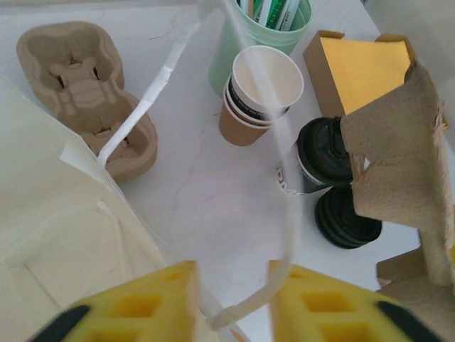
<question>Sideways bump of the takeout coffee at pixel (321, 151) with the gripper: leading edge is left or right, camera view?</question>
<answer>Right.</answer>
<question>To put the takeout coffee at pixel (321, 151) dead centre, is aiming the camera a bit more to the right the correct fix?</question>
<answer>Yes.</answer>
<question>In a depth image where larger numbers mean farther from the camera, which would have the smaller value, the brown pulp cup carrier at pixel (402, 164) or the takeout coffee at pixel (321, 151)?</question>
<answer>The brown pulp cup carrier.</answer>
